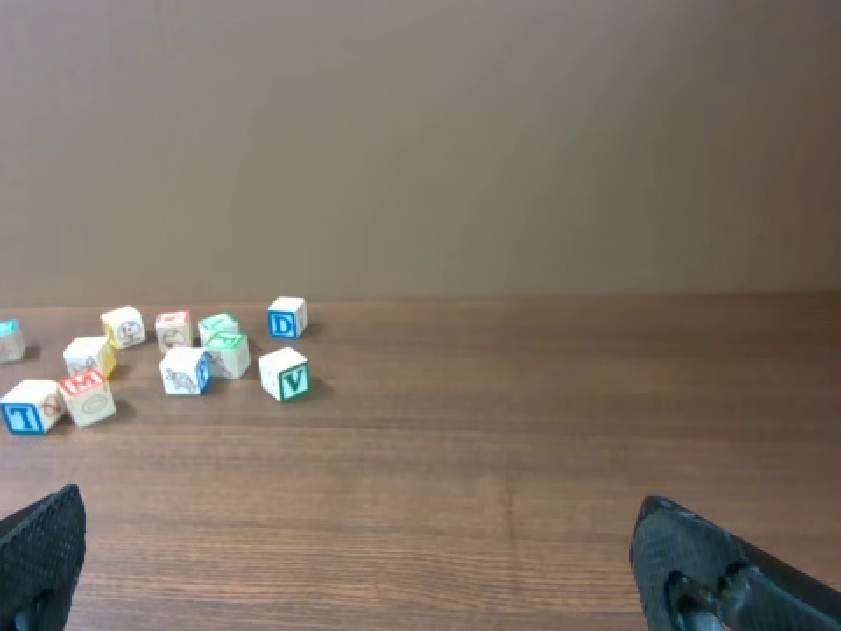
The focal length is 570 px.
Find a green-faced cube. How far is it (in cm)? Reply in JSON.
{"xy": [284, 367], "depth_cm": 45.2}
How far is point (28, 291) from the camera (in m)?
0.66
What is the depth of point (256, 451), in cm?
40.4
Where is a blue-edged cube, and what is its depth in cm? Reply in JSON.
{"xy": [288, 321], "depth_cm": 54.9}
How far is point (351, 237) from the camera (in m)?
0.60
